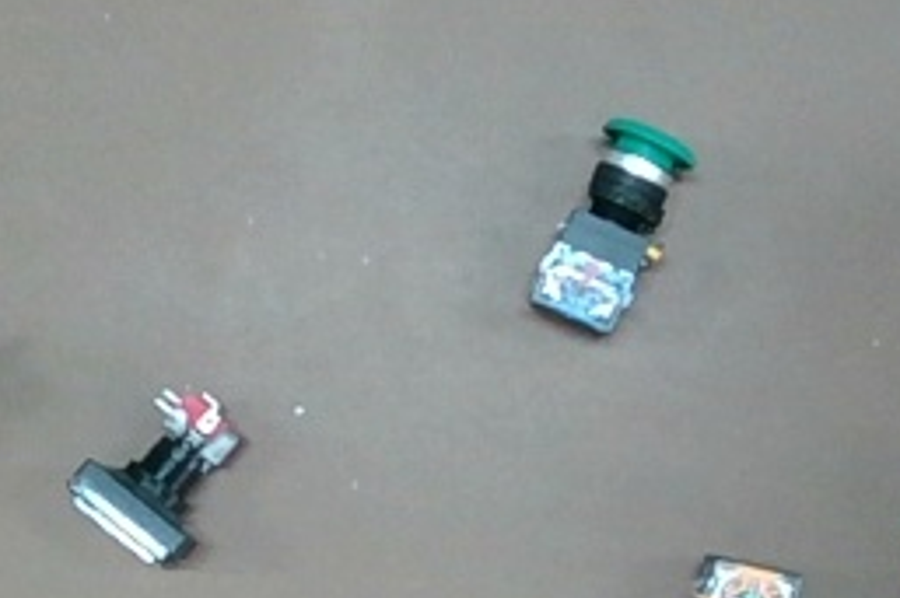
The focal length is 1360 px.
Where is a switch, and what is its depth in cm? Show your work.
Position in the image: (204, 445)
Opposite edges: (110, 533), (228, 424)
Apparent span = √((228 − 110)² + (533 − 424)²) = 161 px
Real span ≈ 6.2 cm
Depth = focal length × real span ÷ apparent span = 1360 × 6.2 ÷ 161 = 52.4 cm
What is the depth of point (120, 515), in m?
0.522
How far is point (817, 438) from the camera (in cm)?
53.5
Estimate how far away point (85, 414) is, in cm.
55.2
